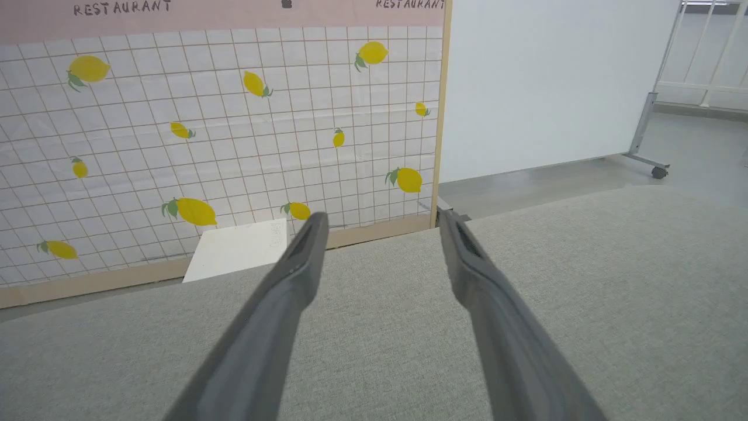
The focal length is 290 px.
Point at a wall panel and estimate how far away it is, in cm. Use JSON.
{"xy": [205, 116], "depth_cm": 65.7}
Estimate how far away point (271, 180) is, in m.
0.769
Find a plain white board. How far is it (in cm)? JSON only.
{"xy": [544, 88], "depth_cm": 109.2}
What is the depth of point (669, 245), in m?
0.312
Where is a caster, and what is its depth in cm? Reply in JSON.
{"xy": [660, 172], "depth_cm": 126.4}
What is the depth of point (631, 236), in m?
0.336
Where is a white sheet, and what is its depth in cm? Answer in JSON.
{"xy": [239, 248], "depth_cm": 71.6}
